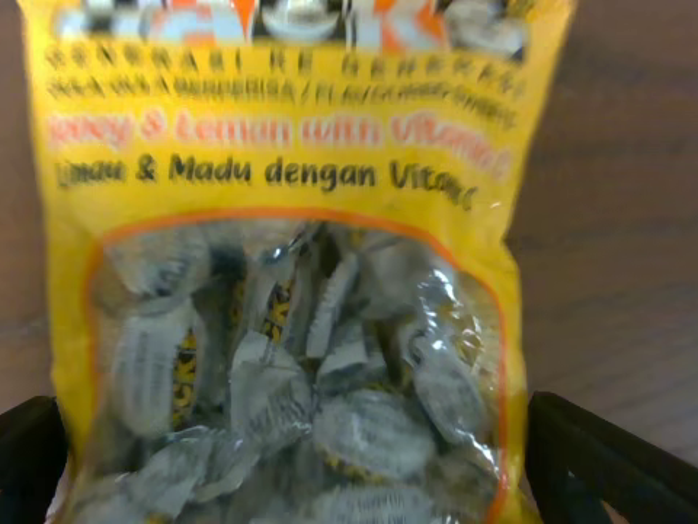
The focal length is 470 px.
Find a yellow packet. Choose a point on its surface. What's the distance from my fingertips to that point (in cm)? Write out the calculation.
Where the fingertips would meet: pixel (284, 433), depth ~ 9.5 cm
Yellow packet: pixel (281, 139), depth ~ 8.3 cm
Ahead = object depth - fingertip depth = 8.3 - 9.5 = -1.2 cm
Right of the fingertips ~ 0.0 cm
Down from the fingertips ~ -5.6 cm
Straight-line distance = sqrt(ahead**2 + right**2 + down**2) = sqrt((-1.2)**2 + 0.0**2 + (-5.6)**2) = 5.7 cm
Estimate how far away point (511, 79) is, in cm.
8.7
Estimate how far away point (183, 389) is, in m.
0.081
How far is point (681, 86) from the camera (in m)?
0.116
